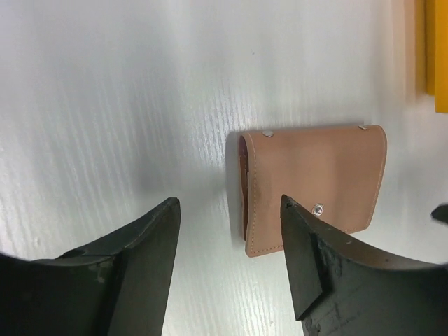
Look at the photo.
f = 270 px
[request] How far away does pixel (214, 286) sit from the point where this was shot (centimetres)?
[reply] ~17.9cm
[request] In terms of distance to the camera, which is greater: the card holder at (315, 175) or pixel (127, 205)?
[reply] The card holder at (315, 175)
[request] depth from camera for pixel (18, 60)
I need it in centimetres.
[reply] ~12.0cm
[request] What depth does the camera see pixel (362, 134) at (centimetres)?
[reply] ~18.6cm
